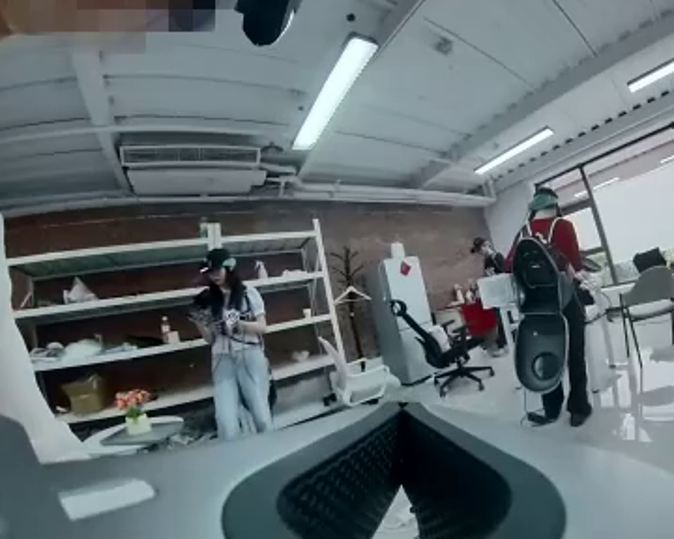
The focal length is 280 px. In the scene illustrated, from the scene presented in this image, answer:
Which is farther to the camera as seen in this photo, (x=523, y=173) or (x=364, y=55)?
(x=523, y=173)

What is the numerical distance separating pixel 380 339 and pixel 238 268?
1.857m

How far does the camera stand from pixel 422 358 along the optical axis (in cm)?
308.8

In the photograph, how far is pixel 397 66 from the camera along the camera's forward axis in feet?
6.736

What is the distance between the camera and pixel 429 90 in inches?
93.21

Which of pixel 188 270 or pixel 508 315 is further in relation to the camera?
pixel 188 270

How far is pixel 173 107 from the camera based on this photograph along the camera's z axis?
7.116ft

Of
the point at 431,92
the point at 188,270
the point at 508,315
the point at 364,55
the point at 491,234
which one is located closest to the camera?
the point at 364,55

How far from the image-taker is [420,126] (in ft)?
9.743

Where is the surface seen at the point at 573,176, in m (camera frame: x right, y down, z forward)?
(3.931, -1.636, 3.609)

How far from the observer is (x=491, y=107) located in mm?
2616

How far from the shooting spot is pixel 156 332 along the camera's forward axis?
8.910 ft

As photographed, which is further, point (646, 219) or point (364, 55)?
point (646, 219)

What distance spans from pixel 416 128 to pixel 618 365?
322.9 centimetres

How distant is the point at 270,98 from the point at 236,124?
426 millimetres

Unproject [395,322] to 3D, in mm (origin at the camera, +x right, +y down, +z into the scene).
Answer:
(651, 609, 3141)

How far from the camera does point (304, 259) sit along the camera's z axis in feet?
11.332

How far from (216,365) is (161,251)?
1254 millimetres

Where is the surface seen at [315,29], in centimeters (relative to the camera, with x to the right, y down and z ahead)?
(-23.6, -163.6, 165.0)

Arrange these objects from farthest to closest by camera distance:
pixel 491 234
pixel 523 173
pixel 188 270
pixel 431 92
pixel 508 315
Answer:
pixel 491 234, pixel 523 173, pixel 188 270, pixel 431 92, pixel 508 315

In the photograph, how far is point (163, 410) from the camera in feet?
7.980

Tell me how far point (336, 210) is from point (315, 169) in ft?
1.992

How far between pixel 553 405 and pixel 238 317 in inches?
84.58
